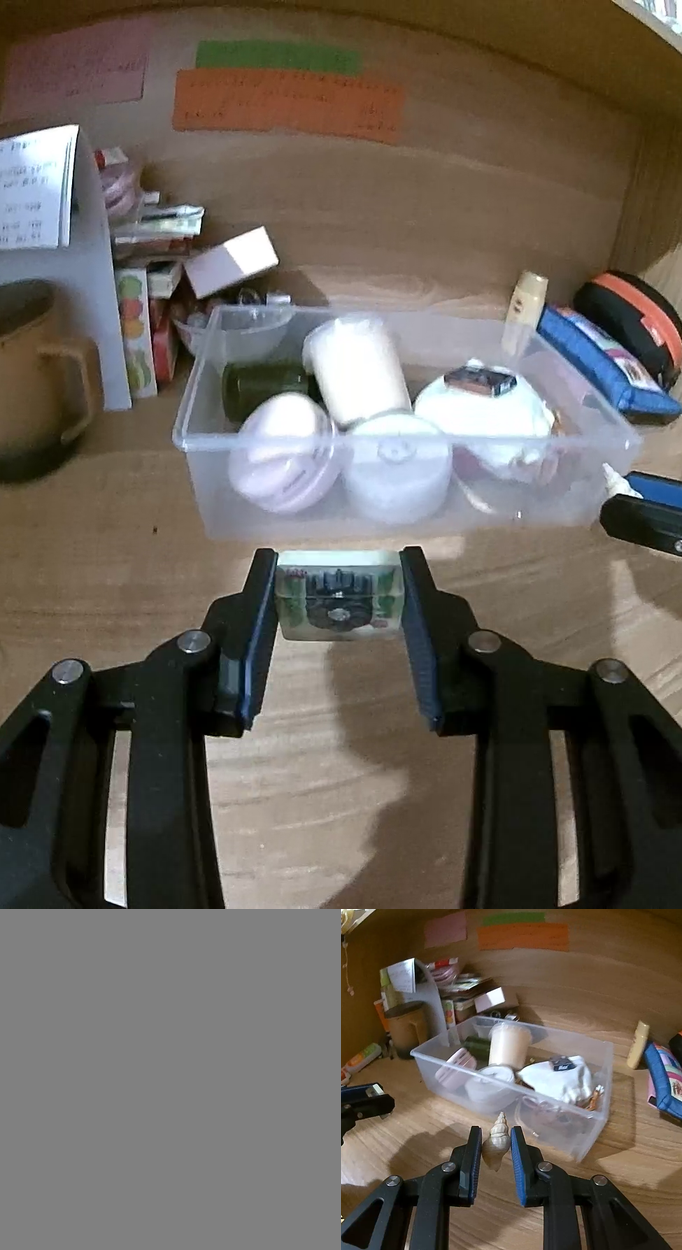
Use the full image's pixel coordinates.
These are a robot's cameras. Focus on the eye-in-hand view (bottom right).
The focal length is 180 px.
Prompt: quick q: the shell at [497, 1142] farther from cam than the surface at [586, 987]? Write 1 for yes and 0 for no.
Response: 0

Prompt: If you measured from the camera, how much farther would the surface at [443, 1014] be than the surface at [470, 1167] in centimetres?
Response: About 27.2 cm

Prompt: Which one is closer to the lens, the surface at [365, 1178] or the surface at [543, 948], in this image?
Response: The surface at [365, 1178]

Prompt: From the camera's point of view, is the surface at [346, 1123] or the surface at [427, 1114] farther away?
Response: The surface at [427, 1114]

Prompt: So how far is the shell at [497, 1142] from the surface at [543, 948] in centimetres?
Response: About 38.0 cm

